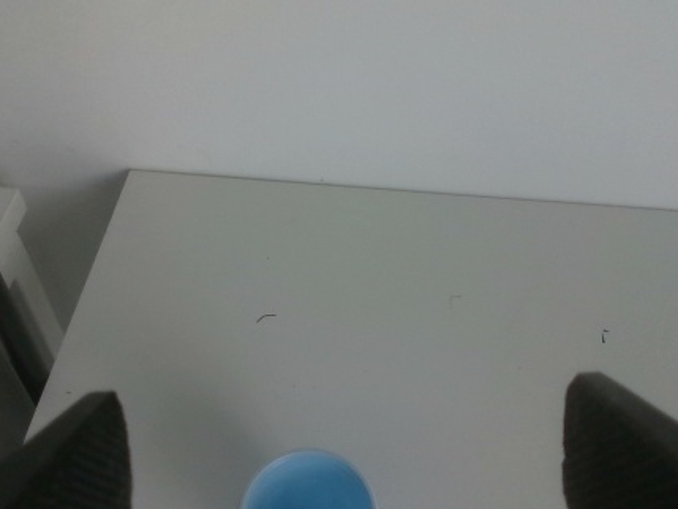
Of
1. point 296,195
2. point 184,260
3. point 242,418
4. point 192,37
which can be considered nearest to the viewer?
point 242,418

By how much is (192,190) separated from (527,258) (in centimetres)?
29.0

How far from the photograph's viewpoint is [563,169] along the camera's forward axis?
1.938 feet

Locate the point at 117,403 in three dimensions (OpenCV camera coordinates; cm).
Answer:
(-3.4, 2.3, 11.1)

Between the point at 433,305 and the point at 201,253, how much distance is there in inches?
7.47

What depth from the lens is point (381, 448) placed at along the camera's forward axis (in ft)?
1.539

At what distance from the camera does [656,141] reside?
55.8cm

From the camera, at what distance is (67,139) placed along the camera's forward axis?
616 mm

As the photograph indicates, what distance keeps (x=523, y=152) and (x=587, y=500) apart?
19.56 inches

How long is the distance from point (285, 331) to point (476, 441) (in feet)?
0.513

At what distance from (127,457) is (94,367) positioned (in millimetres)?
415

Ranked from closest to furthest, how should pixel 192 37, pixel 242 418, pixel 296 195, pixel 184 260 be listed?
pixel 242 418
pixel 192 37
pixel 184 260
pixel 296 195

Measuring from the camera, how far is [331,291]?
1.816 ft

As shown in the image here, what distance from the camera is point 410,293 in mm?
554

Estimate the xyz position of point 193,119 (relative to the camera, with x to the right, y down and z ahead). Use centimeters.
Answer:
(-11.9, -11.0, 58.4)

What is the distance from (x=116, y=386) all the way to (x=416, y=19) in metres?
0.327

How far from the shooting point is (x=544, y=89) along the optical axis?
529 mm

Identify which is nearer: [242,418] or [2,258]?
[242,418]

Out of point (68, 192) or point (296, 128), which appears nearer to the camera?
point (296, 128)

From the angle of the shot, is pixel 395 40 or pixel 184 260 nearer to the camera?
pixel 395 40

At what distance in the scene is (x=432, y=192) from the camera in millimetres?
625

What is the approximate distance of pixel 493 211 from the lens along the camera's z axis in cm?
61.3

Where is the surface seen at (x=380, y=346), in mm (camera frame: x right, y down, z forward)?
(30, 67, 520)
